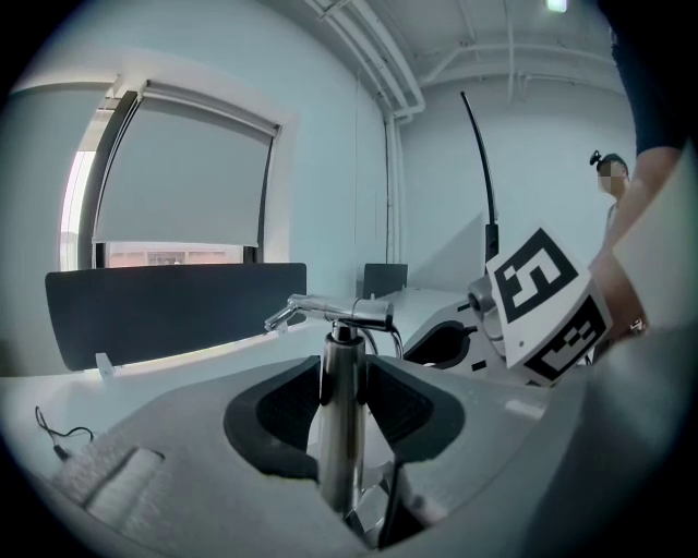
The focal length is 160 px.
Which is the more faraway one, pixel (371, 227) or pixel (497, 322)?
pixel (371, 227)
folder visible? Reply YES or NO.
NO
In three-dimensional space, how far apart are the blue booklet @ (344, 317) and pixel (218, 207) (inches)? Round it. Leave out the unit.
Not in view
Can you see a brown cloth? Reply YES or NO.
NO
